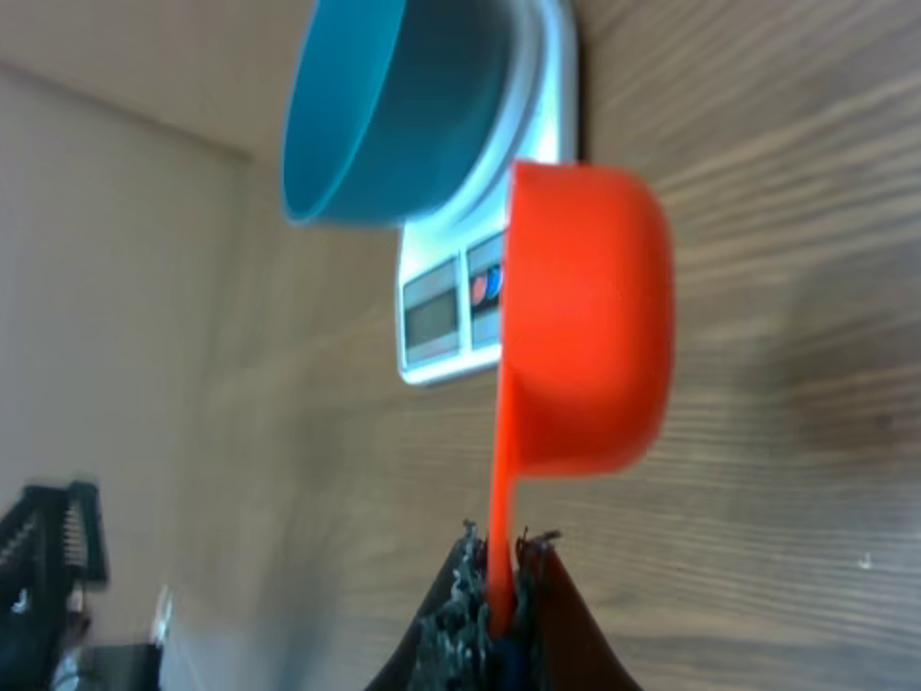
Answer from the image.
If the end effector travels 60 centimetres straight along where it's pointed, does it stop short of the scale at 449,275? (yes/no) No.
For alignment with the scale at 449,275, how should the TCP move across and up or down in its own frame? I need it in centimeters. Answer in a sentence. To center the scale at 449,275 on the tool axis, the gripper moves 3.9 centimetres to the left and 3.7 centimetres down.
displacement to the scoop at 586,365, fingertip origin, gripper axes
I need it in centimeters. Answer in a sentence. Getting the fingertips onto the scoop at 586,365 requires moving 1.0 centimetres to the right, 3.2 centimetres up and 0.7 centimetres forward.
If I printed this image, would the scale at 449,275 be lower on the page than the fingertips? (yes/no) No.
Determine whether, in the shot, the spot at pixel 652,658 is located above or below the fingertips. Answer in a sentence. In the shot, the spot at pixel 652,658 is below the fingertips.
